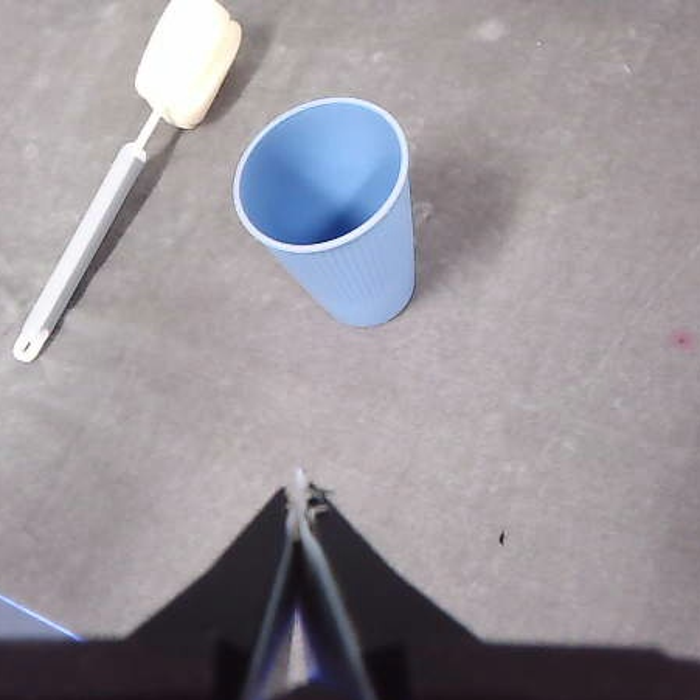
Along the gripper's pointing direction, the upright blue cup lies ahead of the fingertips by 28.4 centimetres.
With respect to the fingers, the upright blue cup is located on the right.
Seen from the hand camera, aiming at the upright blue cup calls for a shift up.
